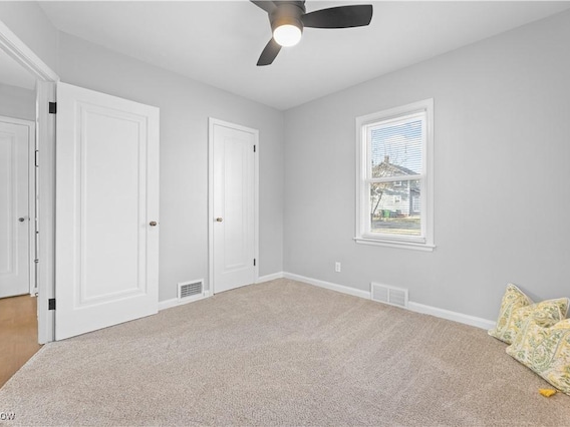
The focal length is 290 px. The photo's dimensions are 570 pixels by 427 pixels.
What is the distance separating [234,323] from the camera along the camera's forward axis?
110 inches

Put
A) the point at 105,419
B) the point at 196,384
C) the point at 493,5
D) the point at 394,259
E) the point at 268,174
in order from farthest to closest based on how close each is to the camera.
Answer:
the point at 268,174 → the point at 394,259 → the point at 493,5 → the point at 196,384 → the point at 105,419

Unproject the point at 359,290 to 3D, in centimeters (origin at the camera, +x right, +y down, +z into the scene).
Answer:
(93, 96, 360)

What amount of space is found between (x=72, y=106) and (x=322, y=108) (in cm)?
287

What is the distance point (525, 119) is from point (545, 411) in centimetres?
212

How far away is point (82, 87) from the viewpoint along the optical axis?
2.55 m

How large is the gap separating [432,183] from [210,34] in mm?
2561

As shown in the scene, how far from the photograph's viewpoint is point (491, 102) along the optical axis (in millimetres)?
2585

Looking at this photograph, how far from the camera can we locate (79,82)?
258 cm

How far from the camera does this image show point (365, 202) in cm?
359

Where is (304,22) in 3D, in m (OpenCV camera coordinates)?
(0.14, -1.34, 2.02)

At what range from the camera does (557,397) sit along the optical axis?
1.71 metres

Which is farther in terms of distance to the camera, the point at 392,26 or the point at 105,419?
the point at 392,26

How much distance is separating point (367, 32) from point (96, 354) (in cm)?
344

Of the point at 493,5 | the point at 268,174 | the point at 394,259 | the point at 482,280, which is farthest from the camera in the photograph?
the point at 268,174

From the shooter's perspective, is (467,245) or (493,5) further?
(467,245)

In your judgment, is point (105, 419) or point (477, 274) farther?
point (477, 274)

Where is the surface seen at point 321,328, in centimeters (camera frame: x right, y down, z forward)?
(34, 107, 268)

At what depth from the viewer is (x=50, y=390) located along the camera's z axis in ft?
5.72

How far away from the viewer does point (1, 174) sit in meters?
3.45

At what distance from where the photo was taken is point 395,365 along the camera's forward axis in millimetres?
2055

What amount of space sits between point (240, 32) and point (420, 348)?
3.05 m

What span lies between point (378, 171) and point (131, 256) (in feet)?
9.45
